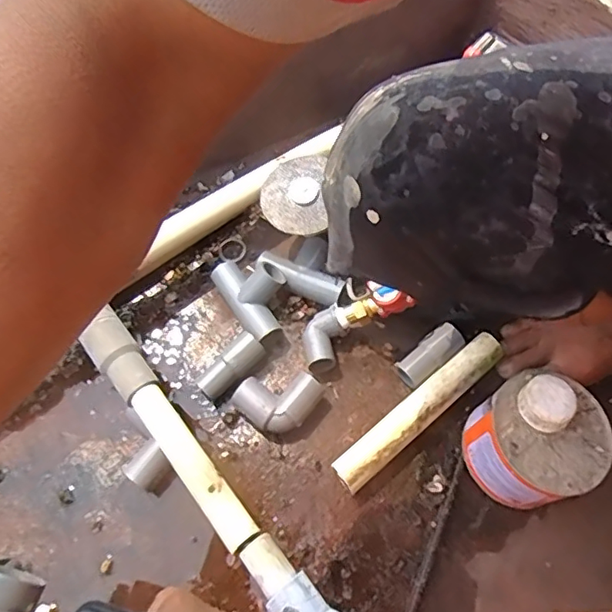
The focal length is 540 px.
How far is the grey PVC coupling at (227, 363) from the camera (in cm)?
55.8
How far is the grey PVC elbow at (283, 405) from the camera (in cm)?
53.5
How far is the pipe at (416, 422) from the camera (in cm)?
53.2
